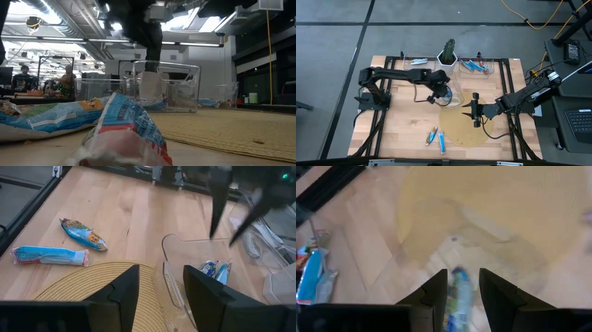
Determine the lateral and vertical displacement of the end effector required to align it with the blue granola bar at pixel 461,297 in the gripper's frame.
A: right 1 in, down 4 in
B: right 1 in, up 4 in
A
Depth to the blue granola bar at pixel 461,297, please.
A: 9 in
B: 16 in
A
